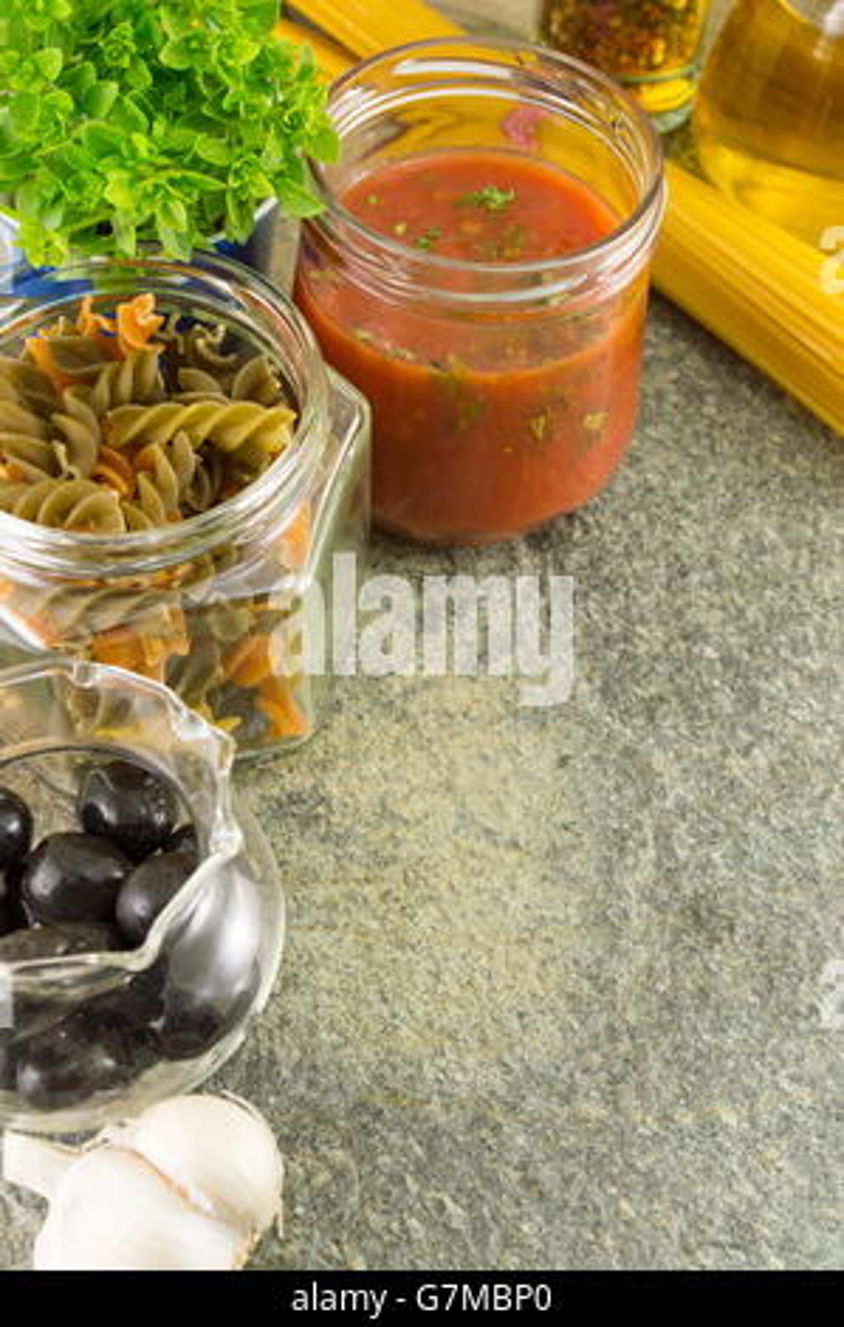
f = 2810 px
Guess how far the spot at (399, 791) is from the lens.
That's 24.5 inches.
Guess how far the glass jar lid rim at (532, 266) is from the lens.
That's 23.3 inches.
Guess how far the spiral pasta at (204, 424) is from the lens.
That's 23.0 inches.
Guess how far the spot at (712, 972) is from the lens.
That's 23.5 inches.
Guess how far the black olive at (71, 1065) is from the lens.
That's 21.1 inches.
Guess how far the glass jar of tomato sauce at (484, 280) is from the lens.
That's 23.5 inches.
